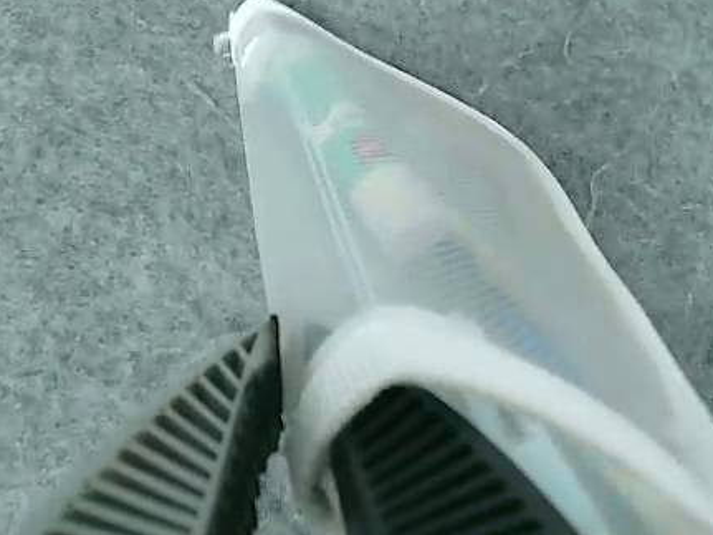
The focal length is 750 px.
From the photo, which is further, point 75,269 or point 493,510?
point 75,269

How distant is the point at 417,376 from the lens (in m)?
0.108

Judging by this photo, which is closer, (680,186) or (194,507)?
(194,507)

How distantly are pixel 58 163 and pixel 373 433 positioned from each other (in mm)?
211

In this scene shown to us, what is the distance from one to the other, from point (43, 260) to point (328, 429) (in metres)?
0.196

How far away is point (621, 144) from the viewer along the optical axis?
0.290 m

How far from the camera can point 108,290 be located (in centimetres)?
27.0

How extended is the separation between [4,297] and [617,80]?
0.244m

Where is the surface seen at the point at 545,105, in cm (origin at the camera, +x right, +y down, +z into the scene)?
(7.3, -6.3, 28.9)

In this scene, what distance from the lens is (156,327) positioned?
270mm

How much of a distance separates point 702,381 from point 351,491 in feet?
0.772

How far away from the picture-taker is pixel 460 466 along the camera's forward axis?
0.092m

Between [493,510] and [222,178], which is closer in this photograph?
[493,510]

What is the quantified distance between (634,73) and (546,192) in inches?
2.41

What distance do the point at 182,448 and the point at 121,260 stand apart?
0.186 meters

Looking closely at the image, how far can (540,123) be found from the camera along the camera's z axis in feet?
0.945

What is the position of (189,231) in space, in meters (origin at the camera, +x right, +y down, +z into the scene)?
(-0.061, -0.013, 0.272)

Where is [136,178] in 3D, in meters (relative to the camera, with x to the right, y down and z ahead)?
(-0.080, -0.032, 0.272)

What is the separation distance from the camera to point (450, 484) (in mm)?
90

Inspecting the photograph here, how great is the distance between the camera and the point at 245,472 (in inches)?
4.05

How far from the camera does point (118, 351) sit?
269 mm
